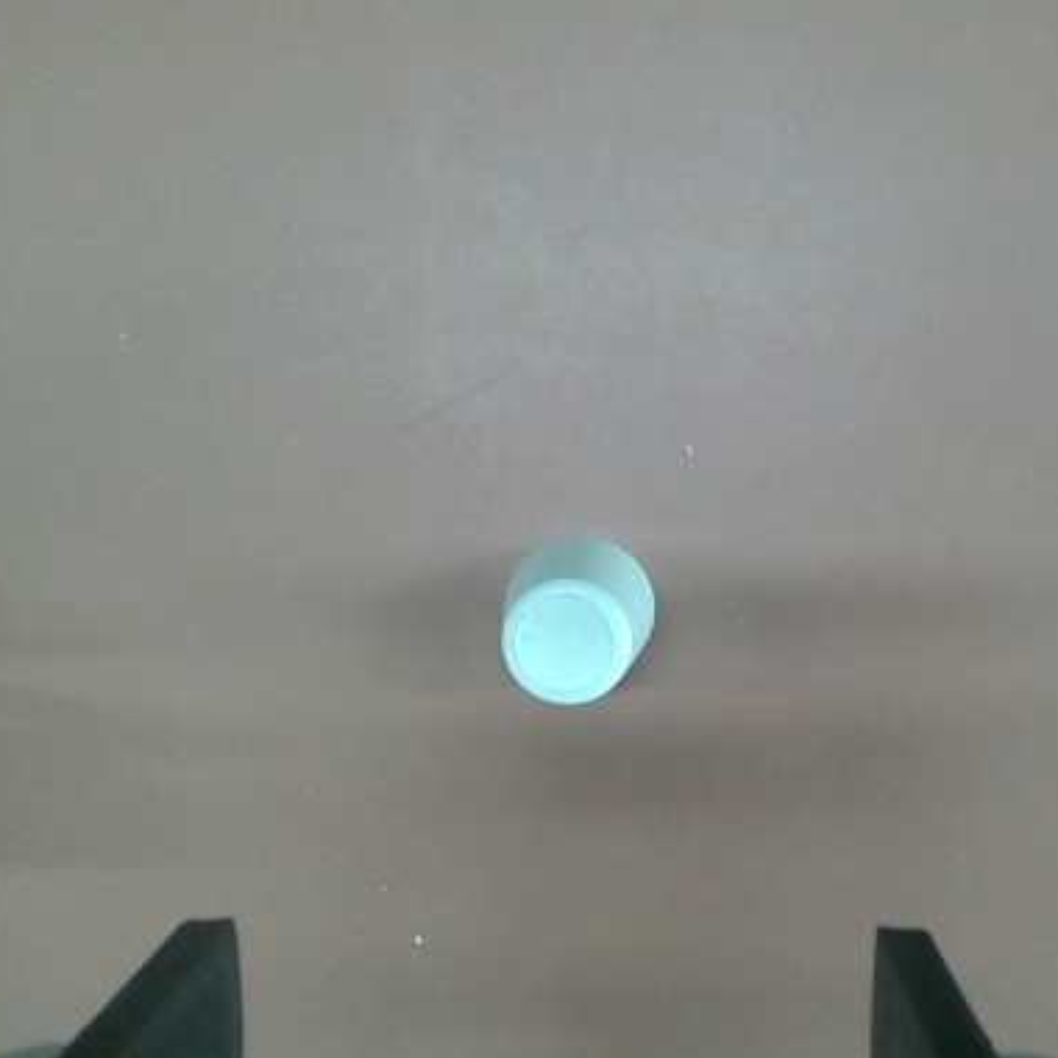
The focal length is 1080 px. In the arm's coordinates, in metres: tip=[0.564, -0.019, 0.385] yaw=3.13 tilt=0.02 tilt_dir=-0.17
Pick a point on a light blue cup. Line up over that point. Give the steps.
Light blue cup: pixel (580, 611)
Spot straight below the gripper: (622, 619)
Gap right in the image ~ -0.018 m
Gap up in the image ~ 0.005 m
Image right, in the arm's axes = (cos(yaw), sin(yaw)) = (cos(3.13), sin(3.13)) = (-1.000, 0.012)
Image up, in the arm's axes = (-sin(yaw), cos(yaw)) = (-0.012, -1.000)
Move = gap right * image right + gap up * image up = -0.018 * (-1.000, 0.012) + 0.005 * (-0.012, -1.000) = (0.018, -0.005) m
Target = tip + move = (0.564, -0.019) + (0.018, -0.005) = (0.582, -0.024) m
Distance to move = sqrt(0.018**2 + (-0.005)**2) = 0.019 m
Lined up before the move (within 0.02 m)? 0.019 < 0.02, so yes
